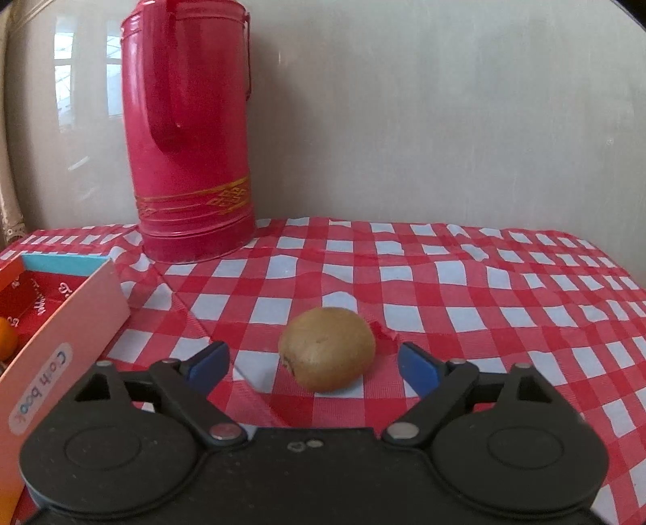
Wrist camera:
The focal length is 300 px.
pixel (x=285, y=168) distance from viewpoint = 40.2 centimetres.
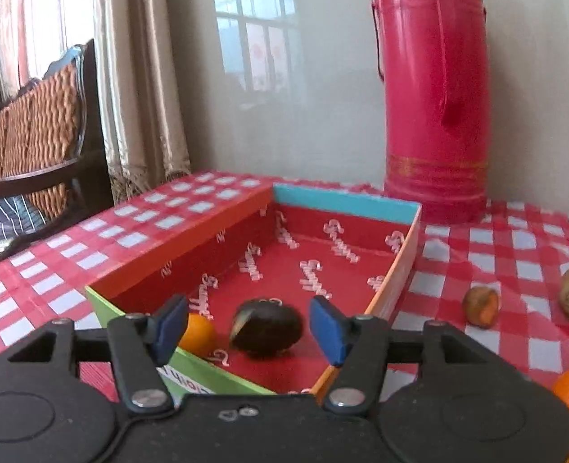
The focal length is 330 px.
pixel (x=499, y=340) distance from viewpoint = 20.2 centimetres.
